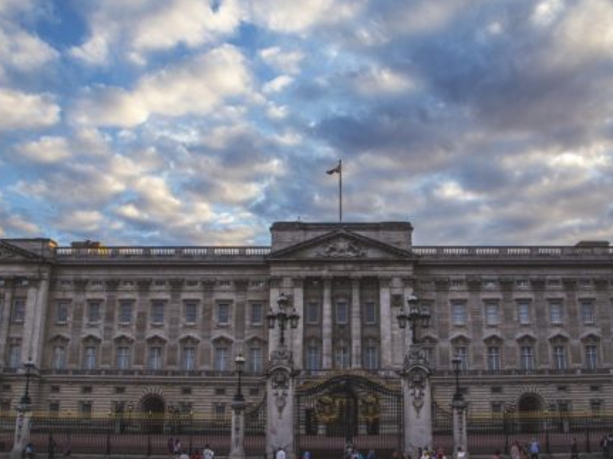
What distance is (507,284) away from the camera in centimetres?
6281

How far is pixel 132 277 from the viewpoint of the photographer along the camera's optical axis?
6479 centimetres

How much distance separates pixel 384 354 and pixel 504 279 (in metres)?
13.5

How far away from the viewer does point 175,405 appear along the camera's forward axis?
201 ft

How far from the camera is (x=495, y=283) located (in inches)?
2479

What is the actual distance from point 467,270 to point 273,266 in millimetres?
17881

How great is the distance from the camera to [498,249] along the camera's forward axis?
211 feet

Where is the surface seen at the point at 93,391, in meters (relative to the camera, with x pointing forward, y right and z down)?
(62.33, -19.07, 14.53)

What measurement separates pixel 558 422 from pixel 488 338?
32.6ft

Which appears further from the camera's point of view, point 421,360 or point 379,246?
point 379,246

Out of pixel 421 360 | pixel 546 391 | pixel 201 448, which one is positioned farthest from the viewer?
pixel 546 391

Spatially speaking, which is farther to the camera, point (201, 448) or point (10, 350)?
point (10, 350)

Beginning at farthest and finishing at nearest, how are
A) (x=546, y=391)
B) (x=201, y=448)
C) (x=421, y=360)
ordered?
(x=546, y=391)
(x=201, y=448)
(x=421, y=360)

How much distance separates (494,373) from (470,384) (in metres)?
2.43

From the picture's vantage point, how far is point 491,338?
6172 cm

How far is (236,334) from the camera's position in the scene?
206 feet

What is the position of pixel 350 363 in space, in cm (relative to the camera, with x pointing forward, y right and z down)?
(5991, 387, 1169)

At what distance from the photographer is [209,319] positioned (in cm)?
6363

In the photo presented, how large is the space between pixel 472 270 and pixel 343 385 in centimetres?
3322

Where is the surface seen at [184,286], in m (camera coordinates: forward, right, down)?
(64.46, -11.36, 5.30)

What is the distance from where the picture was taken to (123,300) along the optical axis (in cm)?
6460

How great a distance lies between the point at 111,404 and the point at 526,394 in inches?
1453
